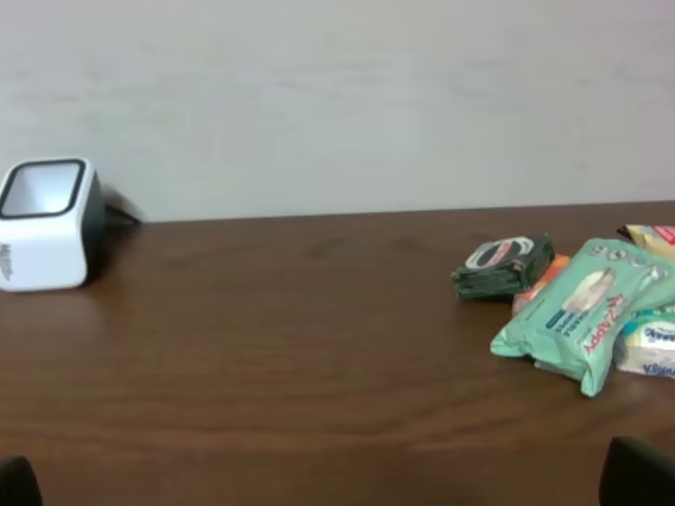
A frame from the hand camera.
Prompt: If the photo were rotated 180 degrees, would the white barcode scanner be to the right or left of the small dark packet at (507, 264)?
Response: Right

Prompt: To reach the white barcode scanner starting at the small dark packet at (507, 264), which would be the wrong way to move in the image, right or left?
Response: Right

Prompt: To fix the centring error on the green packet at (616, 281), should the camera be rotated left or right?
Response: Right

